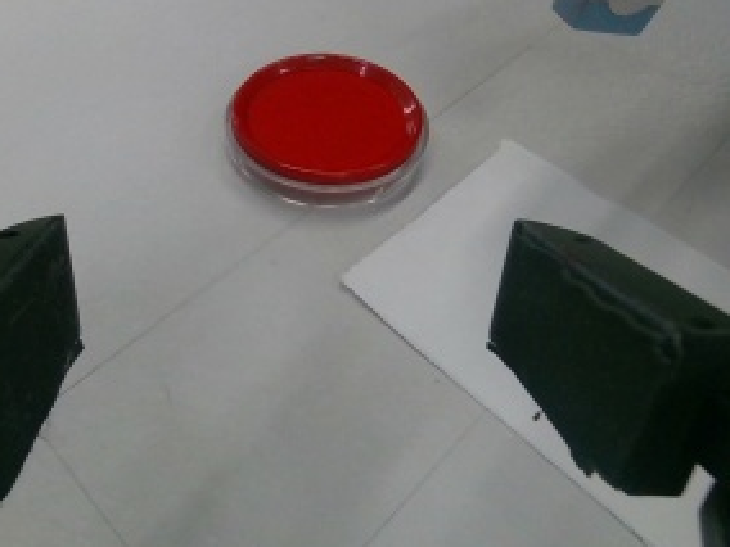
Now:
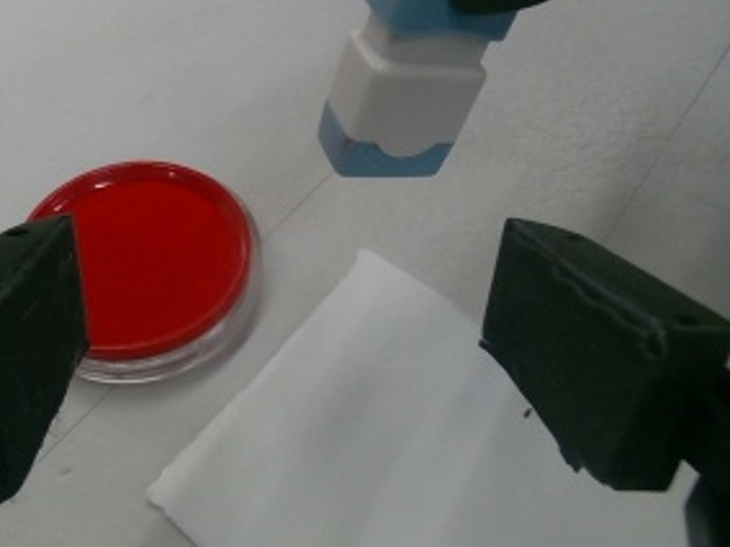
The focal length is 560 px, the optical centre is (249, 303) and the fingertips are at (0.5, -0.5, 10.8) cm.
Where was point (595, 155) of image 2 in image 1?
[708, 91]
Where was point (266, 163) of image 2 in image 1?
[437, 65]
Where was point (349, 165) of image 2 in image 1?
[580, 20]
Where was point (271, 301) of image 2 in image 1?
[430, 169]
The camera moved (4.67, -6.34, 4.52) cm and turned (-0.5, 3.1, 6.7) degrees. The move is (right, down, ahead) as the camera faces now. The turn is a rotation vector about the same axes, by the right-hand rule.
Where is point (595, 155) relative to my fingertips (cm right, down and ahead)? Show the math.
Same point in image 1: (708, 91)
Lens distortion: small
Corrected for the turn = (708, 91) rotated by (0.5, -3.1, -6.7) degrees = (634, 45)
Parallax in y = 45 − 155 = -110 px
Pixels from centre = 45 − 303 = -258 px
Depth = (focal length × move down − pixels from centre × move ahead) ÷ parallax = (560 × (-6.34) − (-258) × 4.52) ÷ (-110) = (-3550.4 − (-1166.16)) ÷ (-110) = -2384.24 ÷ (-110) = 21.7 cm
Right of the camera ≈ 13.6 cm
Down from the camera ≈ -5.8 cm
Offset = (right, down, depth) − fingertips = (13.6, -5.8, 21.7) − (0.5, -0.5, 10.8) = (13.1, -5.3, 10.9) cm
Would closing now pinch that exact spot? no
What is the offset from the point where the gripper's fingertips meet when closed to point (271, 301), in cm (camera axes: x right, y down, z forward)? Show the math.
Same point in image 1: (430, 169)
Lens distortion: small
Corrected for the turn = (430, 169) rotated by (0.5, -3.1, -6.7) degrees = (381, 148)
Parallax in y = 148 − 301 = -153 px
Pixels from centre = 148 − 303 = -155 px
Depth = (focal length × move down − pixels from centre × move ahead) ÷ parallax = (560 × (-6.34) − (-155) × 4.52) ÷ (-153) = (-3550.4 − (-700.6)) ÷ (-153) = -2849.8 ÷ (-153) = 18.6 cm
Right of the camera = (x − centre x) × depth ÷ focal length = (271 − 249) × 18.6 ÷ 560 = 0.7 cm
Down from the camera = (y − centre y) × depth ÷ focal length = (301 − 303) × 18.6 ÷ 560 = -0.1 cm
Offset = (right, down, depth) − fingertips = (0.7, -0.1, 18.6) − (0.5, -0.5, 10.8) = (0.2, 0.4, 7.8) cm
Would closing now pinch that exact spot? no
